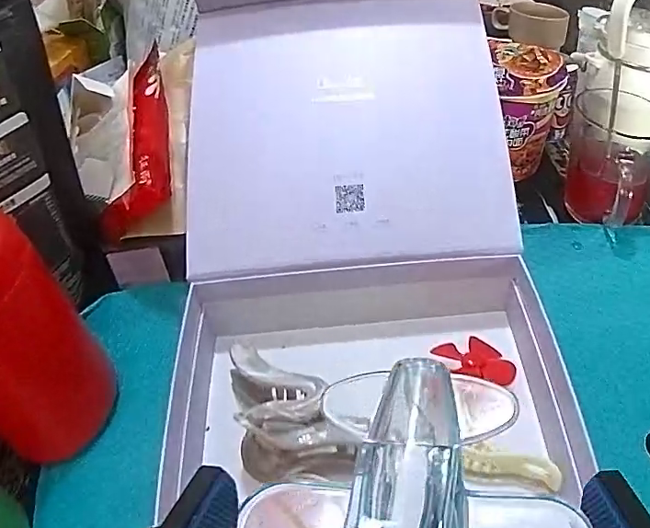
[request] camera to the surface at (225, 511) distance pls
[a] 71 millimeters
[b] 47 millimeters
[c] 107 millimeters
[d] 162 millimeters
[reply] [c]
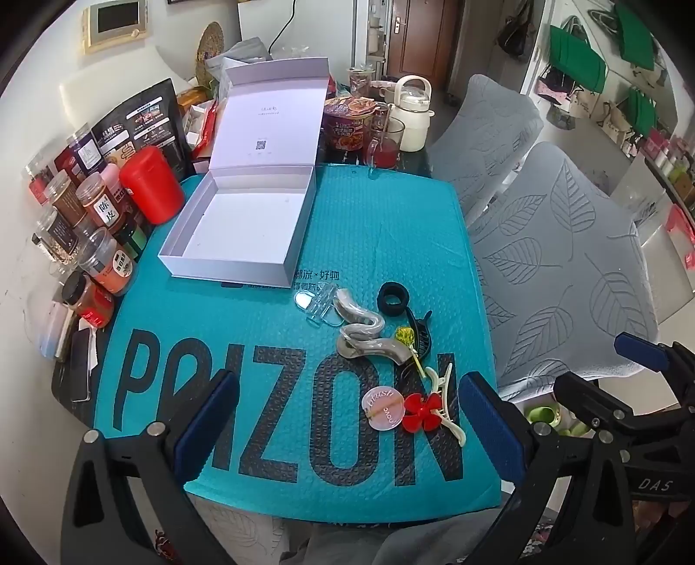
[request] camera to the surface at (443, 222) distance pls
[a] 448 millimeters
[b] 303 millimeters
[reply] [a]
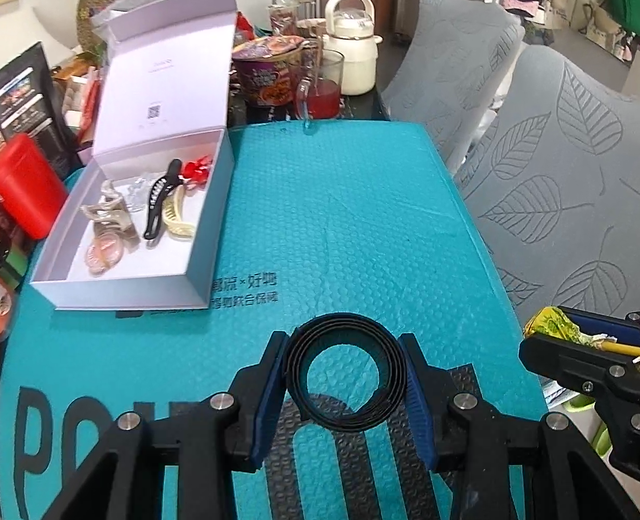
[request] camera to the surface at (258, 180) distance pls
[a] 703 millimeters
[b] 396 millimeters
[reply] [b]
